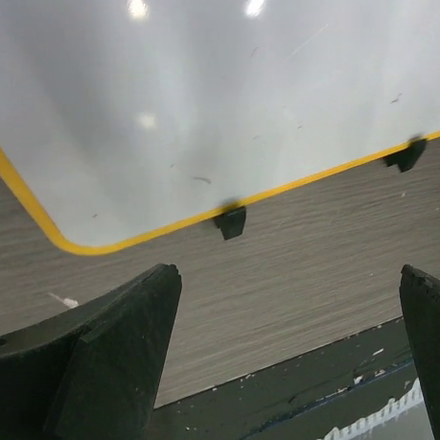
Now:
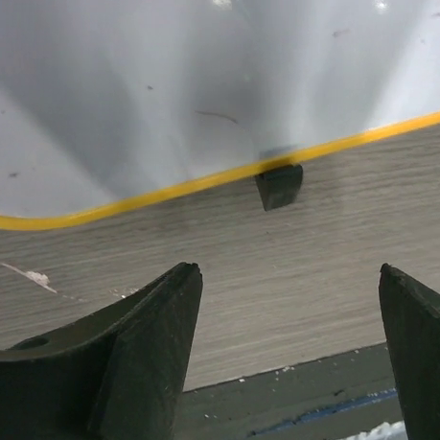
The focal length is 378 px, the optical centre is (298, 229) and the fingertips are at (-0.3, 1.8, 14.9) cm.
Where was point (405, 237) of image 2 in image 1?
[318, 259]
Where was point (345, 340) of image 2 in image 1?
[290, 347]
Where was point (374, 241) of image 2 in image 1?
[297, 263]
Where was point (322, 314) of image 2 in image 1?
[270, 324]
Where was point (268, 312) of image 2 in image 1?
[231, 323]
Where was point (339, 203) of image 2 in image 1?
[271, 238]
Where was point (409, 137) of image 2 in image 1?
[307, 192]
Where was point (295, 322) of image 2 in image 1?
[251, 332]
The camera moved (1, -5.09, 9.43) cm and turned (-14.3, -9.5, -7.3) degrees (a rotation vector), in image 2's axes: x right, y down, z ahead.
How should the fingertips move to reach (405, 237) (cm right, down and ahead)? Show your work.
Same point in image 1: (318, 259)
Lens distortion: small
Without the rotation = (318, 259) rotated by (14.3, 9.5, 7.3) degrees = (385, 170)
Disparity in y = 170 - 237 = -67 px
Pixels from centre = 170 - 229 = -59 px
Depth = (focal length * move down - pixels from centre * move ahead) / disparity = (378 * (-5.09) - (-59) * 9.43) / (-67) = (-1924.02 - (-556.37)) / (-67) = -1367.65 / (-67) = 20.4 cm
Right of the camera = (x - centre x) * depth / focal length = (405 - 298) * 20.4 / 378 = 5.8 cm
Down from the camera = (y - centre y) * depth / focal length = (237 - 229) * 20.4 / 378 = 0.4 cm
From the fingertips = (right, down, depth) - fingertips = (5.8, 0.4, 20.4) - (-0.3, 1.8, 14.9) = (6.1, -1.4, 5.5) cm
Between the fingers? no
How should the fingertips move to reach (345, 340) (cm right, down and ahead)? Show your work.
Same point in image 1: (290, 347)
Lens distortion: small
Without the rotation = (290, 347) rotated by (14.3, 9.5, 7.3) degrees = (344, 252)
Disparity in y = 252 - 340 = -88 px
Pixels from centre = 252 - 229 = 23 px
Depth = (focal length * move down - pixels from centre * move ahead) / disparity = (378 * (-5.09) - 23 * 9.43) / (-88) = (-1924.02 - 216.89) / (-88) = -2140.91 / (-88) = 24.3 cm
Right of the camera = (x - centre x) * depth / focal length = (345 - 298) * 24.3 / 378 = 3.0 cm
Down from the camera = (y - centre y) * depth / focal length = (340 - 229) * 24.3 / 378 = 7.1 cm
From the fingertips = (right, down, depth) - fingertips = (3.0, 7.1, 24.3) - (-0.3, 1.8, 14.9) = (3.3, 5.3, 9.4) cm
Between the fingers? no
